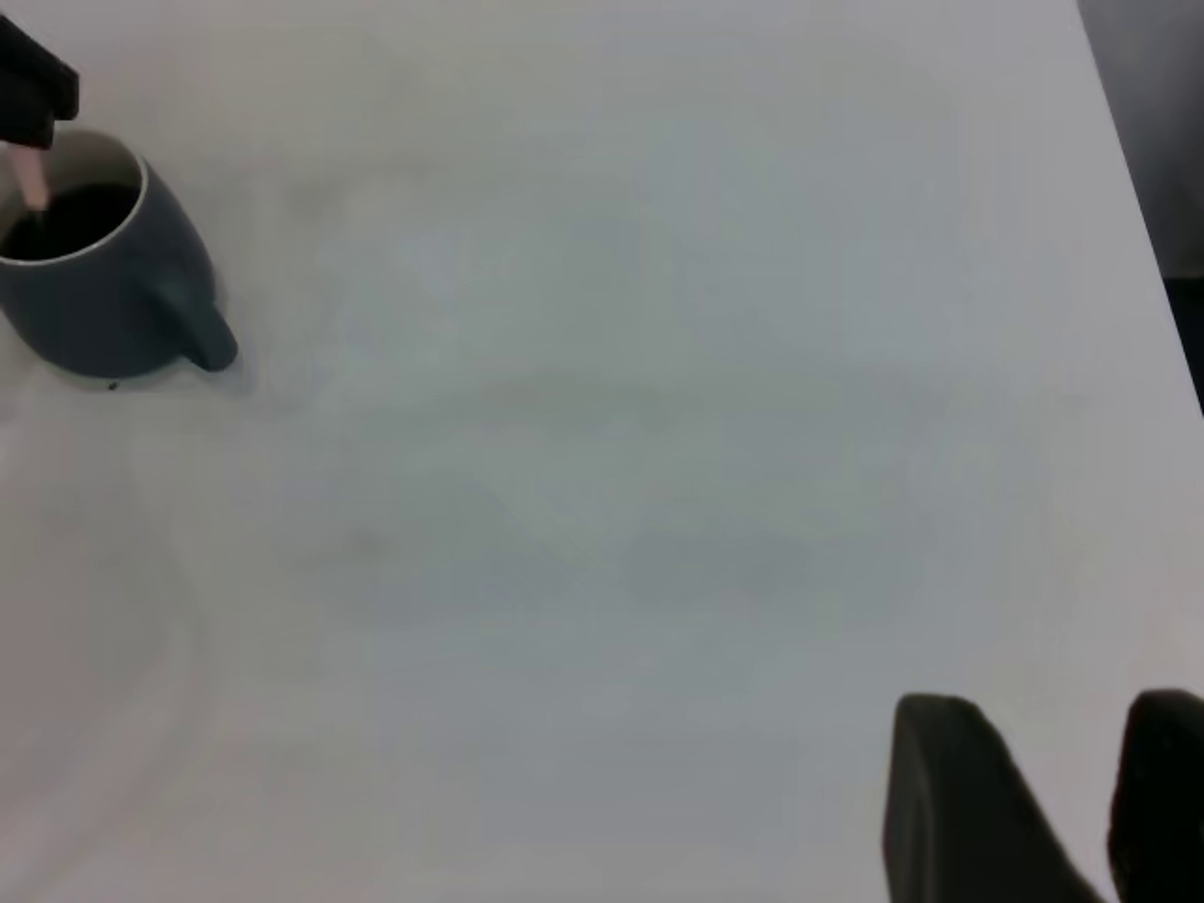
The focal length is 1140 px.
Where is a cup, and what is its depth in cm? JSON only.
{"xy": [104, 303], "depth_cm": 51.0}
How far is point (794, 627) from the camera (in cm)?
49.9
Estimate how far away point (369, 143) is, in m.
0.635
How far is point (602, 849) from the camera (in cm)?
45.2
